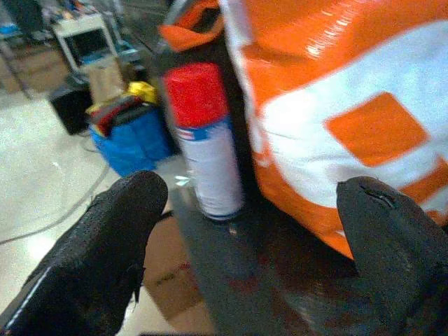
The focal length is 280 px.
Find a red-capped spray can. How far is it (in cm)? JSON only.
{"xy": [193, 85], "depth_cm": 27.8}
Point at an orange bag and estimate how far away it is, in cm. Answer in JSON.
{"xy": [344, 77], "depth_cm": 19.7}
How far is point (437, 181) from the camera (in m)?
0.247
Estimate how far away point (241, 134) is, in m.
0.336
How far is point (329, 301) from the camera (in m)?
0.281
